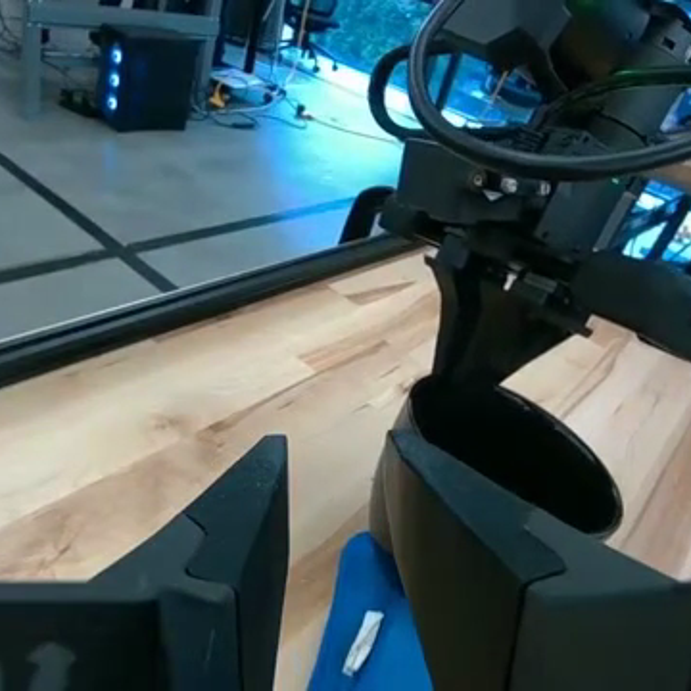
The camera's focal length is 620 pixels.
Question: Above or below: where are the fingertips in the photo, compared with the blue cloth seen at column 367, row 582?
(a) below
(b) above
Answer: b

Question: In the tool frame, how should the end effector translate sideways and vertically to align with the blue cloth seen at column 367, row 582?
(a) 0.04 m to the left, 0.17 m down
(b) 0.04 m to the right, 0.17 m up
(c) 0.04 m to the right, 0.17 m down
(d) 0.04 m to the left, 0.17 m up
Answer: c

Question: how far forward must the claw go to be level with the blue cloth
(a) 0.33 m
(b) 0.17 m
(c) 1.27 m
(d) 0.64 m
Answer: b

